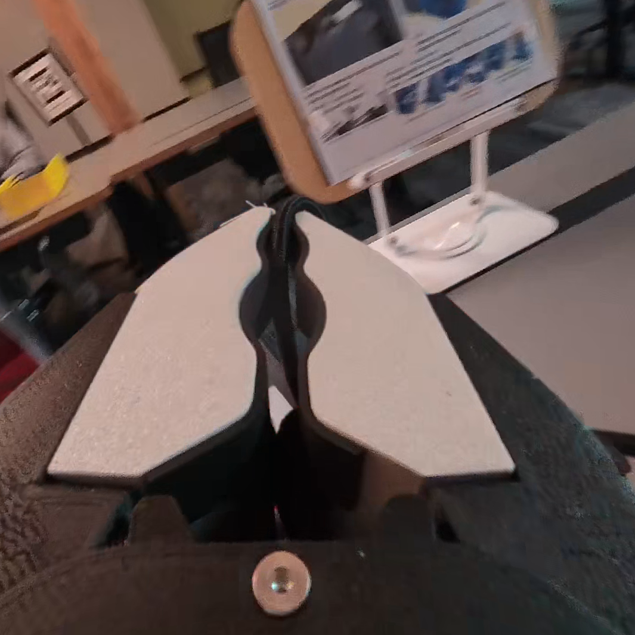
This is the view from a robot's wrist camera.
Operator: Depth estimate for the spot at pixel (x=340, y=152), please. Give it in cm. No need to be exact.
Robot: 52 cm
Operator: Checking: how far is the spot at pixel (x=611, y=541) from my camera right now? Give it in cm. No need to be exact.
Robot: 6 cm
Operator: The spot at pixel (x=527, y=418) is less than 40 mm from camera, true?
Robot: nope
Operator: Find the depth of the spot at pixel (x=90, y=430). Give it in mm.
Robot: 70 mm
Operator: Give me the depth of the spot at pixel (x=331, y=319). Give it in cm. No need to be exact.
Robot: 9 cm
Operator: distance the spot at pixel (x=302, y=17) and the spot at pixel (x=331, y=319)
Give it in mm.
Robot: 488 mm
